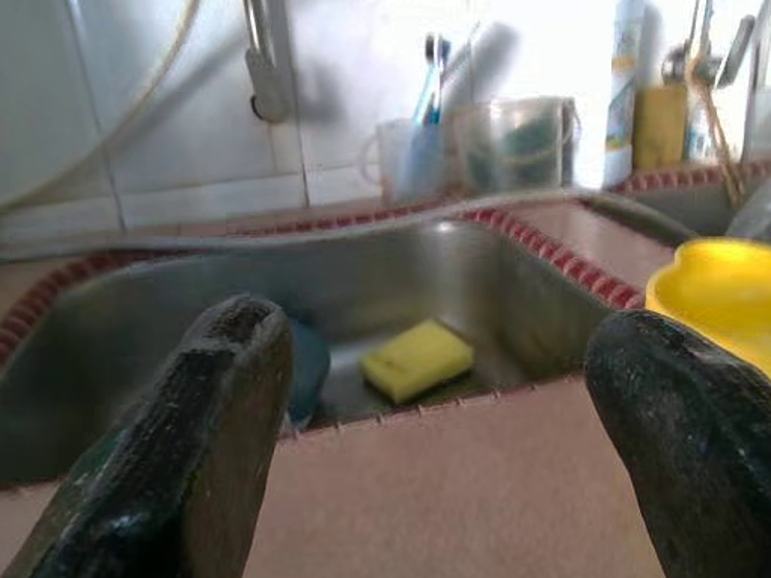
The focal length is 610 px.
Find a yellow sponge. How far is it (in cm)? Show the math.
Location: (426, 355)
Edges: (373, 383), (459, 340)
Size in the image = sqrt((459 - 373)^2 + (383 - 340)^2) = 96 px
Actual size: about 9.5 cm
Depth = focal length * actual size / size in the image = 610 * 9.5 / 96 = 60.4 cm
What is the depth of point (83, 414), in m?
0.48
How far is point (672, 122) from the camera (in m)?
0.68
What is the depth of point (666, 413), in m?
0.08
